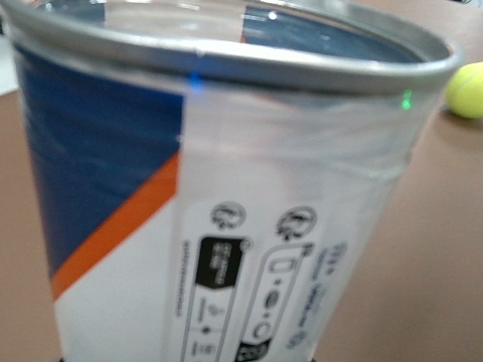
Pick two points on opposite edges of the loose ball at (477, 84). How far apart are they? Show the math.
Real size: about 6.6 cm
Edge pixels: (477, 62), (477, 118)
Size in the image = 118 - 62 = 56 px
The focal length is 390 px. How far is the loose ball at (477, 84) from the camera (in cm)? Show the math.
Distance from the camera = focal length * real size / size in the image = 390 * 6.6 / 56 = 46.0 cm
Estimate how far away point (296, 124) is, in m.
0.07
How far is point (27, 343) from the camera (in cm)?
23.7
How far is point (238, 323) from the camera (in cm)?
8.3
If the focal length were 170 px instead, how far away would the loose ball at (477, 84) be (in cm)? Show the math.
Distance from the camera = focal length * real size / size in the image = 170 * 6.6 / 56 = 20.0 cm
